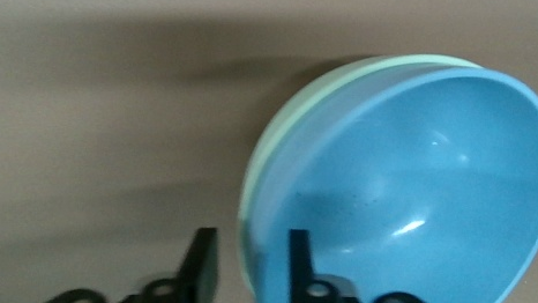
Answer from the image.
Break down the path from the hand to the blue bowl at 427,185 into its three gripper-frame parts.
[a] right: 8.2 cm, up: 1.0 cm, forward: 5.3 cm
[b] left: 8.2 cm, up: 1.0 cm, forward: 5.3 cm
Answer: [a]
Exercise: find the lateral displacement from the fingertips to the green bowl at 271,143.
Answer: right: 0.7 cm
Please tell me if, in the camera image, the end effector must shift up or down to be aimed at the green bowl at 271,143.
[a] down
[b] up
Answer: [b]
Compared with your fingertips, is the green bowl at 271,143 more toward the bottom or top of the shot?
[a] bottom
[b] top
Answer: [b]
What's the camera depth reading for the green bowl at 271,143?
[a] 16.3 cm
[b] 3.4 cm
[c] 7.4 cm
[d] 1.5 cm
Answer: [a]
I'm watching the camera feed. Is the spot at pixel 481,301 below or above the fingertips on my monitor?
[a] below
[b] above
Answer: [a]
